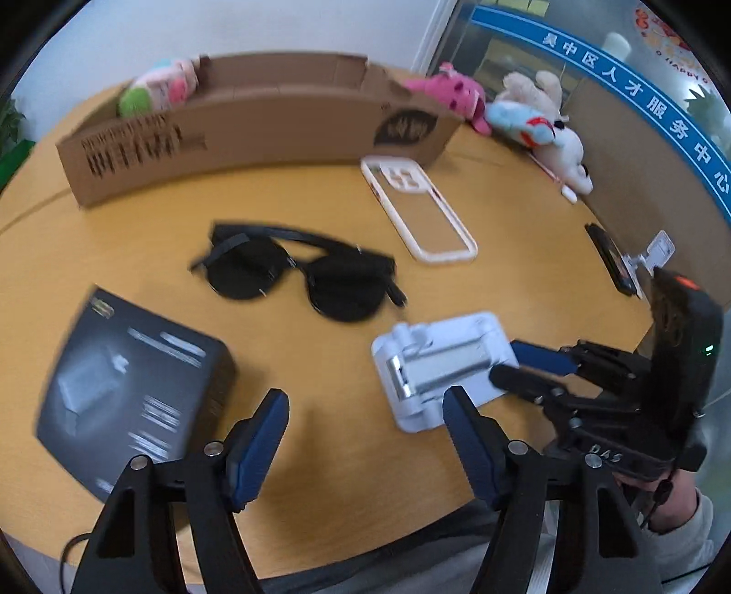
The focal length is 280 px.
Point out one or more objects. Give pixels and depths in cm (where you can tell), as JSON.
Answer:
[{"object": "dark phone", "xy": [612, 261]}, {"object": "white phone case", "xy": [415, 210], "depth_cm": 28.2}, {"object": "phone stand", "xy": [434, 369], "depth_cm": 16.6}, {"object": "black box", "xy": [132, 393], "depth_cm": 9.9}]

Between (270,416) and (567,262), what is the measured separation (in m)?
0.434

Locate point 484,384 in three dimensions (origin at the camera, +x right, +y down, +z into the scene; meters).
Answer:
(0.077, 0.045, 0.169)

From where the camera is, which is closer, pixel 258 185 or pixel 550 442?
pixel 550 442

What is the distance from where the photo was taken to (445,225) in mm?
283

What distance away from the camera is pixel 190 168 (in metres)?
0.223

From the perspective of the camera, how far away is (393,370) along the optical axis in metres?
0.164

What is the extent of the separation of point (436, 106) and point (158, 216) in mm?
381

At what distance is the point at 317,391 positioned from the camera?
173mm

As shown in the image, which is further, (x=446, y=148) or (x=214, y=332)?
(x=446, y=148)

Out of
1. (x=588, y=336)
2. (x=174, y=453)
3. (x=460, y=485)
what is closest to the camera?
(x=174, y=453)

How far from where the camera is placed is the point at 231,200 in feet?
0.747

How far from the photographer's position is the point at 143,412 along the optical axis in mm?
97

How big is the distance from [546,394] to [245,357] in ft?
0.618

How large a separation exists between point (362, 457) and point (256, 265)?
6.02 inches

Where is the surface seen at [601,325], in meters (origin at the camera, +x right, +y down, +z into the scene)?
(0.340, 0.013, 0.298)

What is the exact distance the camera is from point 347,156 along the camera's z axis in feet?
0.953

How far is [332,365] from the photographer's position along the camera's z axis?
0.602 ft
